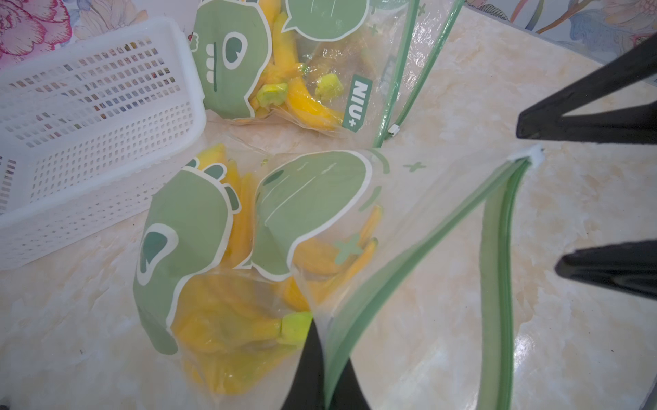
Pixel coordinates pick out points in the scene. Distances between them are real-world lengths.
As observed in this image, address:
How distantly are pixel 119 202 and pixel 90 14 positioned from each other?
11.72 inches

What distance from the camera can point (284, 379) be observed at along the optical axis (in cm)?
22.4

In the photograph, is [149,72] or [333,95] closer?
[333,95]

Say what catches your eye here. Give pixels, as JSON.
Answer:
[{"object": "banana", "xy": [231, 329]}, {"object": "zip-top bag", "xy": [313, 199]}]

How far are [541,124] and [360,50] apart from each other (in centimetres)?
24.5

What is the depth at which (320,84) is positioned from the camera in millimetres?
301

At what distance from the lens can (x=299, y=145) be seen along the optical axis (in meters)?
0.351

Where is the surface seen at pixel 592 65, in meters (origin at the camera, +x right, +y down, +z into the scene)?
(0.436, -0.204, 0.375)

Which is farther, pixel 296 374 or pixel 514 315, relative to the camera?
pixel 514 315

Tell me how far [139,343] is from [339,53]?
1.281ft

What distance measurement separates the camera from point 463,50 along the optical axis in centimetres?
41.6

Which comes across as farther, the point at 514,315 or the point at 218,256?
the point at 514,315

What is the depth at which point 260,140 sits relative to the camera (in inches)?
14.24

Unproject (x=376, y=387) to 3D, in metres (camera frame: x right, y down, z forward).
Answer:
(0.048, 0.166, 0.216)

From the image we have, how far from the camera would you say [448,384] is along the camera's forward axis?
0.213 metres

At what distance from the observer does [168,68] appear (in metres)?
0.378

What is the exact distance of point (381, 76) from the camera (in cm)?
29.1

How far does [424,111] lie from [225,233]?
335 mm
